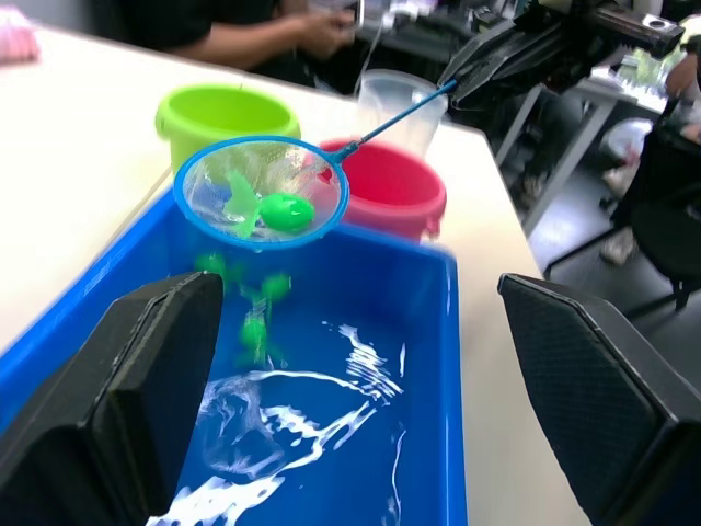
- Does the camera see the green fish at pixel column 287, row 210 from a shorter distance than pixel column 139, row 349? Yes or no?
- no
